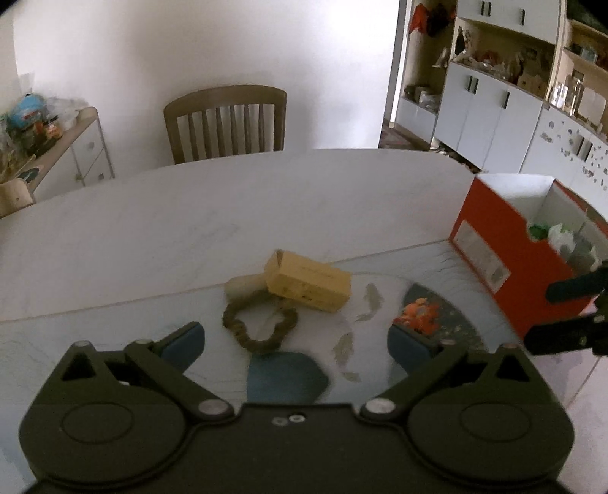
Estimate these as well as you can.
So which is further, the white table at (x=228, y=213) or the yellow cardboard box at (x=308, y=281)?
The white table.

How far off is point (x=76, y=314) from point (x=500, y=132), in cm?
224.4 cm.

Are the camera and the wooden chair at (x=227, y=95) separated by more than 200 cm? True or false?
False.

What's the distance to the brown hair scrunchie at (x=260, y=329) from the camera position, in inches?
10.2 in.

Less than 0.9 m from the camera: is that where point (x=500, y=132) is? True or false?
False.

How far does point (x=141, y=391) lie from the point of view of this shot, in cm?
6.2 cm.

